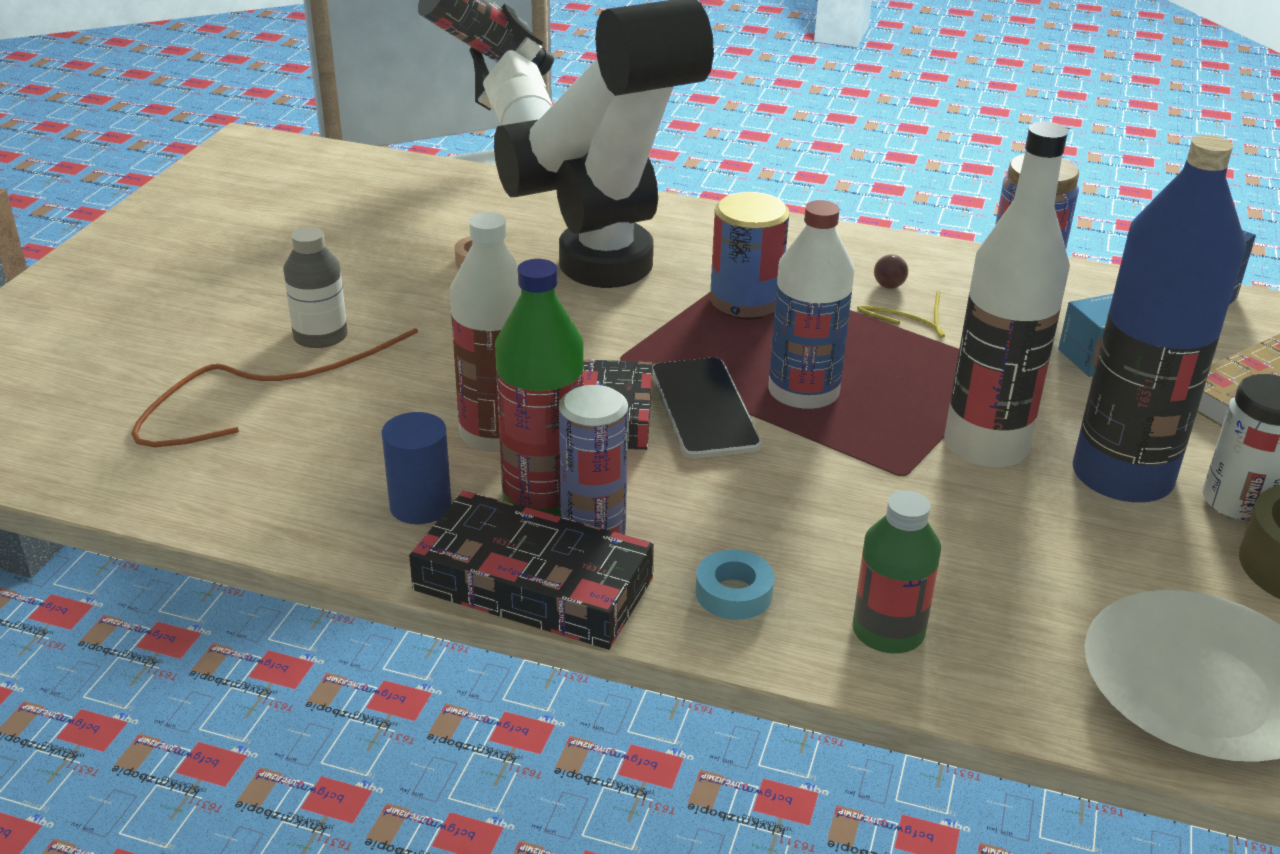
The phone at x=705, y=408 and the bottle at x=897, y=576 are 0.3 meters apart.
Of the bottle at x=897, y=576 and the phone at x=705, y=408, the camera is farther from the phone.
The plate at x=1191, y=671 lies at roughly 1.0 meters from the camera.
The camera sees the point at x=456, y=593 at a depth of 1.1 meters.
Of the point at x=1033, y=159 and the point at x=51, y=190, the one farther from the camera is the point at x=51, y=190.
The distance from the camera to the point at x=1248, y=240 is 1.5 meters.
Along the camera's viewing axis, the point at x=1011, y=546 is 1.2 meters out.
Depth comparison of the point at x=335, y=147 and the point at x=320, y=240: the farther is the point at x=335, y=147.
